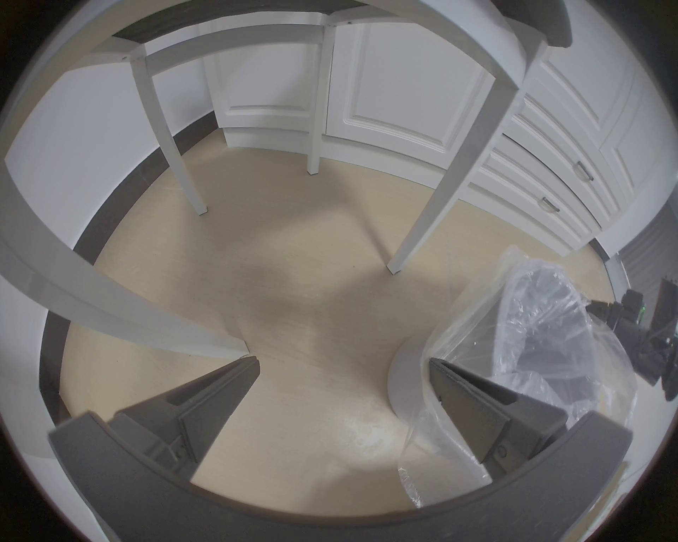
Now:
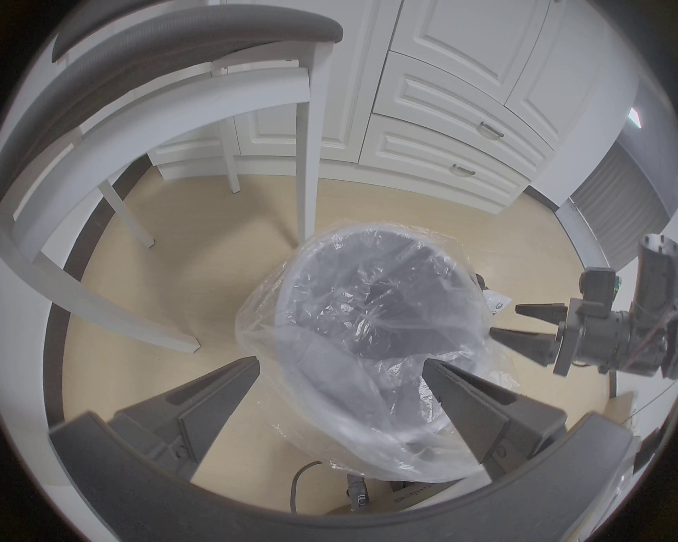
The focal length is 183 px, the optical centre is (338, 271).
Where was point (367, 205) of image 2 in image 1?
[455, 221]
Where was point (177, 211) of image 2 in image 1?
[241, 181]
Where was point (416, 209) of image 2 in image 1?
[500, 236]
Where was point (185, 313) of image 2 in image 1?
[234, 305]
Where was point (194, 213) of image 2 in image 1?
[261, 187]
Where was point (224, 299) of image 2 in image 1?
[289, 298]
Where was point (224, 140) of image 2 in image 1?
[318, 110]
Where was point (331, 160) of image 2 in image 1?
[425, 162]
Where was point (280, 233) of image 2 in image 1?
[365, 232]
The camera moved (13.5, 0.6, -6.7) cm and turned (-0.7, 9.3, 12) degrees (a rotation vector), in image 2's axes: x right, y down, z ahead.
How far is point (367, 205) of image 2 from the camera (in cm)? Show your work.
Match in image 1: (455, 221)
Lens distortion: too large to triangulate
Estimated depth ≈ 60.0 cm
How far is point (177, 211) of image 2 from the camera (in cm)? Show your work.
Match in image 1: (241, 181)
Lens distortion: too large to triangulate
Estimated depth ≈ 47.2 cm
